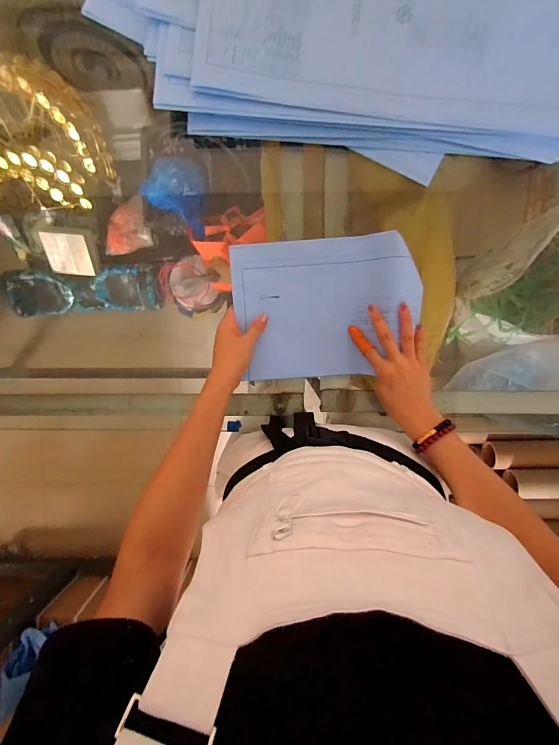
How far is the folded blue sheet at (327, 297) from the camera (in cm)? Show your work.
Endpoints: (233, 306), (422, 306)
Real size: about 29.1 cm
Size in pixels = 422 - 233 = 189 px
Focal length: about 350 px
Depth = focal length * real size / size in pixels = 350 * 29.1 / 189 = 53.9 cm
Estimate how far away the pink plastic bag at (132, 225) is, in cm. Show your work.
Endpoints: (133, 196), (133, 252)
Real size: about 21.5 cm
Size in pixels = 252 - 196 = 56 px
Depth = focal length * real size / size in pixels = 350 * 21.5 / 56 = 134.4 cm
